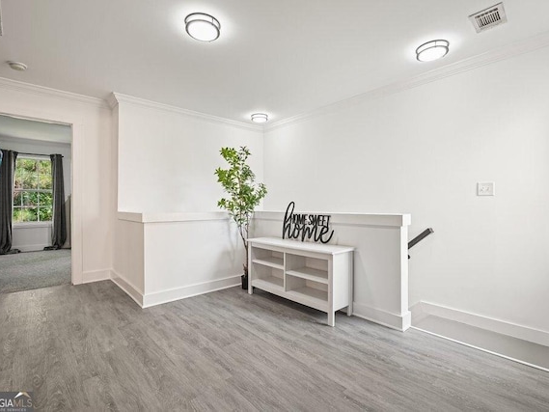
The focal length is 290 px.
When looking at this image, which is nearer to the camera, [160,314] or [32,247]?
[160,314]

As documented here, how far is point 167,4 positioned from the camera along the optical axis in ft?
6.90

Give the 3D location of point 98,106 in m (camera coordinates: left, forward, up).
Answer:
(2.47, 4.13, 1.40)

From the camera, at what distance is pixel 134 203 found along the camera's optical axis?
4.00 m

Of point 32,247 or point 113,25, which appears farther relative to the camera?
point 32,247

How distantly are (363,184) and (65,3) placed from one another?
3.36 metres

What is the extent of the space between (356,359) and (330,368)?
244 millimetres

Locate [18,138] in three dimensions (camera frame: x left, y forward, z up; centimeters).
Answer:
(565, 653, 149)

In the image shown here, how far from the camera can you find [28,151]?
22.6 feet

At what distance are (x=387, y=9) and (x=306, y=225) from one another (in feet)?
7.16

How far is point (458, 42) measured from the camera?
2540 mm

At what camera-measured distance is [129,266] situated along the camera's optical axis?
3607mm

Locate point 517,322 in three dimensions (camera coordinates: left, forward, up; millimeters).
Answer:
(-2171, 2533, -1043)

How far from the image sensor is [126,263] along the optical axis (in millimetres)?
3701

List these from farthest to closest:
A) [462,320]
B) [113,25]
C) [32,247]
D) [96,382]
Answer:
[32,247] > [462,320] > [113,25] > [96,382]

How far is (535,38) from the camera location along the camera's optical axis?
2408 millimetres

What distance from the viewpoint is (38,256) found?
6.09 meters

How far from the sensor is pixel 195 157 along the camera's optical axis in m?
4.60

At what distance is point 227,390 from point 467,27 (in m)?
3.23

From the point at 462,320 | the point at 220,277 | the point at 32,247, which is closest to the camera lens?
the point at 462,320

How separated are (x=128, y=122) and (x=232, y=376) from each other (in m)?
3.49

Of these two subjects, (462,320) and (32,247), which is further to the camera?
(32,247)

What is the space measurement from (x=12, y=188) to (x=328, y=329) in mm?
7642
